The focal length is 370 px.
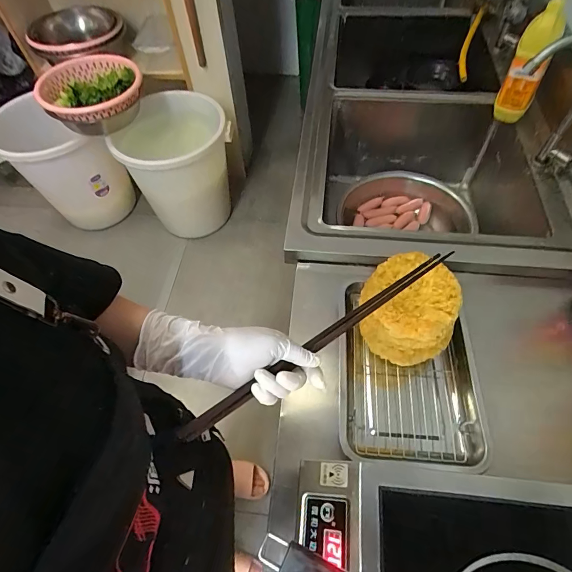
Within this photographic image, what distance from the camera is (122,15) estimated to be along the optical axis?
148.1 cm

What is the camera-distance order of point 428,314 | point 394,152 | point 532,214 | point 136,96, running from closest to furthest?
point 428,314 < point 532,214 < point 394,152 < point 136,96

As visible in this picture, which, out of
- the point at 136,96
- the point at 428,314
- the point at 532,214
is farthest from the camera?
the point at 136,96

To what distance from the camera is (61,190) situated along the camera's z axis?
1.613m

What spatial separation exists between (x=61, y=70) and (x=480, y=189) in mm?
1616

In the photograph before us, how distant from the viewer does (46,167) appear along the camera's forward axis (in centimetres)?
153.4

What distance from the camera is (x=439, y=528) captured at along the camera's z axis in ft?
1.885

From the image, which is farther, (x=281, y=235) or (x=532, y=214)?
(x=281, y=235)

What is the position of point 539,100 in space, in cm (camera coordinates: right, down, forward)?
(62.3, -45.7, 89.9)

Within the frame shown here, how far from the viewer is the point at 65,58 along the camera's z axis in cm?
145.8

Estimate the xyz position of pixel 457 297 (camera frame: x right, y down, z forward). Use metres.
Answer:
(0.241, 0.016, 0.514)

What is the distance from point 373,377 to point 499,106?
0.787 m

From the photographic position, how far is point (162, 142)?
1744 mm

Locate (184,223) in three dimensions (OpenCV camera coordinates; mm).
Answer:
(-482, -294, 1730)

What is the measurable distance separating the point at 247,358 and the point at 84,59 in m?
1.642

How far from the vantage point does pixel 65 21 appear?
1.487 metres

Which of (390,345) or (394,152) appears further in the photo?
(394,152)

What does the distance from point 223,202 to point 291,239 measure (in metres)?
1.100

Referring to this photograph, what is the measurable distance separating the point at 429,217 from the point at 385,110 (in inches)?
13.23

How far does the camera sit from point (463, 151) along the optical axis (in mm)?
1197

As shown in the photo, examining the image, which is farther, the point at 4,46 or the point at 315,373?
the point at 4,46

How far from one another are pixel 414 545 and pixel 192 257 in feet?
4.859

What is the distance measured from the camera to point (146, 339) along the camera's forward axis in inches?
14.82
